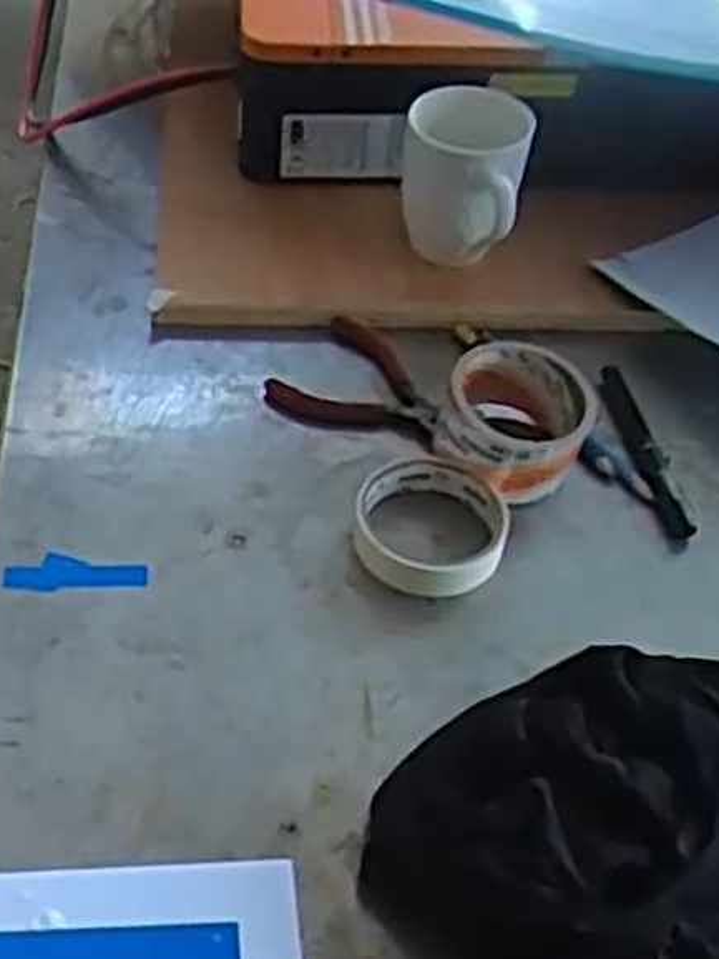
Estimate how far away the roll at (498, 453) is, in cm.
74.1
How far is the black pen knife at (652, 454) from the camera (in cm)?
75.7
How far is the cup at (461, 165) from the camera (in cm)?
83.5
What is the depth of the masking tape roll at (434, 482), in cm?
70.8
